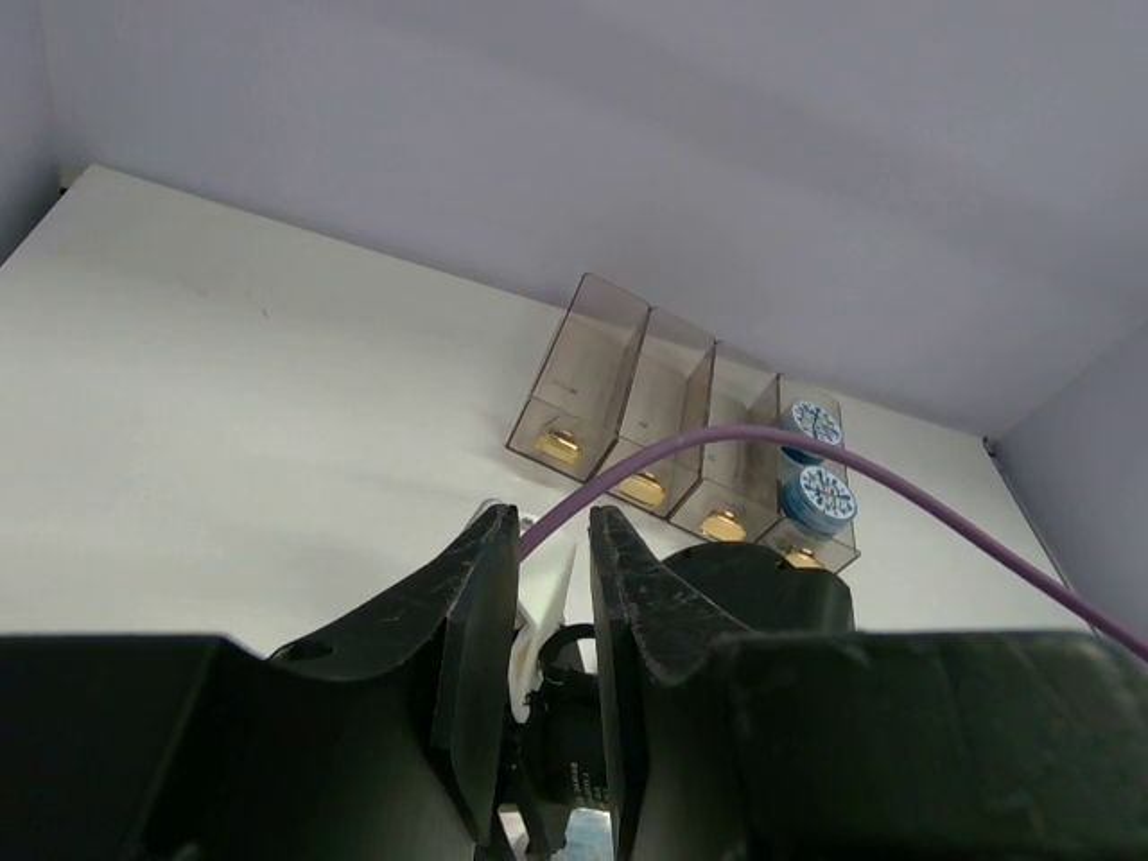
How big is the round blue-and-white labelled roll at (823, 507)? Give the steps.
Real span ≈ 6.0 cm
Endpoints: (793, 476), (842, 526)
Span in pixels = sqrt((842 - 793)^2 + (526 - 476)^2) = 70 px
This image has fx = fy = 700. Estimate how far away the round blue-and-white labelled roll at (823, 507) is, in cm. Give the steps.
Depth = focal length * real span / span in pixels = 700 * 6.0 / 70 = 60.0 cm
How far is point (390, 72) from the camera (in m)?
0.602
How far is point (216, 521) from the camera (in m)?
0.459
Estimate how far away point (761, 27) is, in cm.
59.5
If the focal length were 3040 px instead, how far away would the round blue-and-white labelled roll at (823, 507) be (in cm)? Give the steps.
Depth = focal length * real span / span in pixels = 3040 * 6.0 / 70 = 260.6 cm
